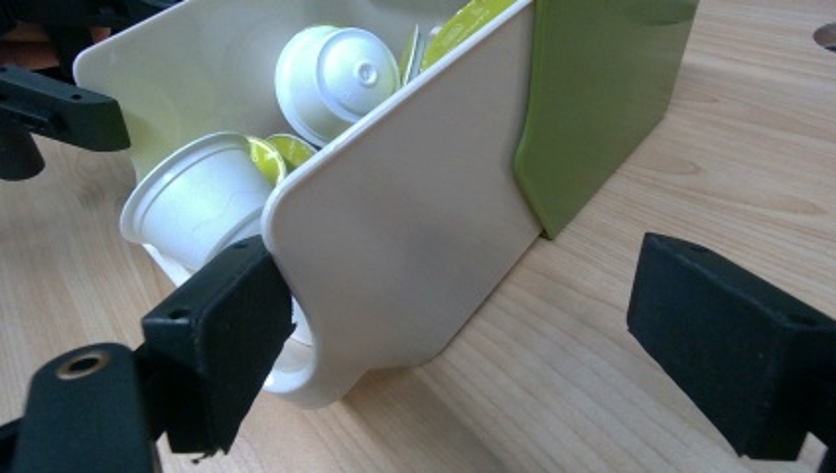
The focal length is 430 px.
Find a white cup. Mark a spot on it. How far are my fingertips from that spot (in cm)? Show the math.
Where the fingertips would meet: pixel (451, 261), depth ≈ 11.2 cm
White cup: pixel (196, 202), depth ≈ 15.7 cm
Forward = object depth - fingertip depth = 15.7 - 11.2 = 4.5 cm
Right of the fingertips ≈ -9.0 cm
Down from the fingertips ≈ -1.9 cm
Straight-line distance = sqrt(forward^2 + right^2 + down^2) = sqrt(4.5^2 + (-9.0)^2 + (-1.9)^2) = 10.2 cm
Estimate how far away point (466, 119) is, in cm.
10.5
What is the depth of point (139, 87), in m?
0.168
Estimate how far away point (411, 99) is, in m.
0.087
